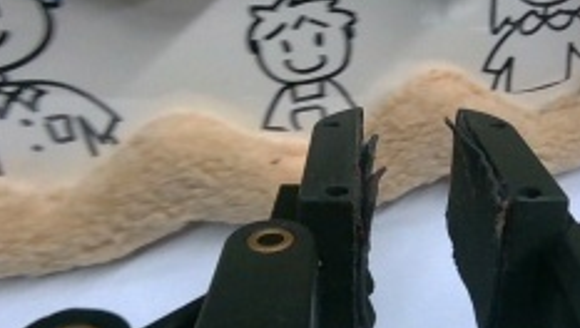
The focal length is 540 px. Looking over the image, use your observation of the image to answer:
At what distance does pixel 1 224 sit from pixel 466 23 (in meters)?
0.157

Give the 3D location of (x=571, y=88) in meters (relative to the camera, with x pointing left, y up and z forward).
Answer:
(-0.108, 0.029, 0.194)

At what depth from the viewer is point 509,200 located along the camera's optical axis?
7.3 centimetres

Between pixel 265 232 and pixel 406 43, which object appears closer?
pixel 265 232

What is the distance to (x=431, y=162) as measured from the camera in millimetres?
188

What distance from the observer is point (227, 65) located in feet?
0.532

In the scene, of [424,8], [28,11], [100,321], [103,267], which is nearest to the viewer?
[100,321]

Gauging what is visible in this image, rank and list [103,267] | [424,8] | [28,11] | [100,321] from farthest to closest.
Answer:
1. [103,267]
2. [424,8]
3. [28,11]
4. [100,321]

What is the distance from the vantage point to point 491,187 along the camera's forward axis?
0.078 meters

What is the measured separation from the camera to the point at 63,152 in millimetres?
169

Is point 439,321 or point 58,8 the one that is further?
point 439,321

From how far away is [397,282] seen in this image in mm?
182

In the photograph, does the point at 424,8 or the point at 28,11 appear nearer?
the point at 28,11

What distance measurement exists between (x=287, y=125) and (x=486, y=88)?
73mm

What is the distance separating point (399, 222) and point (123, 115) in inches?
3.98

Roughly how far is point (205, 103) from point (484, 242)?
0.351 feet

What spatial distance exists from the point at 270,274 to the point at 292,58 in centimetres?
10.9

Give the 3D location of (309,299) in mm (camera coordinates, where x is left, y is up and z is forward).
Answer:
(-2, -15, 62)

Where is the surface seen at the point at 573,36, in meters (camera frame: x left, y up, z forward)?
(-0.102, 0.046, 0.181)

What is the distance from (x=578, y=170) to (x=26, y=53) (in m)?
0.199

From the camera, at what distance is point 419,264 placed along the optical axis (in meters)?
0.185

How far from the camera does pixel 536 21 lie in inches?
6.90

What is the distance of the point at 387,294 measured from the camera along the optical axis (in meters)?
0.180
